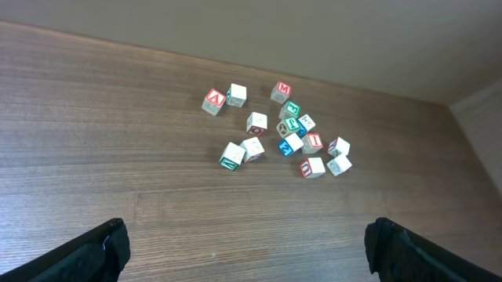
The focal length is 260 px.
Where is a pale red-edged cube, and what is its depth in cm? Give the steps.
Pixel: (312, 143)
Opposite edges: (311, 133), (312, 152)
Size in the image = √((312 - 311)² + (152 - 133)²) = 19 px
True size ≈ 3.8 cm
Distance = focal length × true size / size in the image = 260 × 3.8 / 19 = 52.0 cm
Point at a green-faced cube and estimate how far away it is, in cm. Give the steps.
Pixel: (230, 160)
Opposite edges: (226, 167), (237, 146)
Size in the image = √((237 - 226)² + (167 - 146)²) = 24 px
True size ≈ 4.0 cm
Distance = focal length × true size / size in the image = 260 × 4.0 / 24 = 43.3 cm
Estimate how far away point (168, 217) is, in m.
0.355
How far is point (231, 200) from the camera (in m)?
0.402
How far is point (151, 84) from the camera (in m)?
0.447
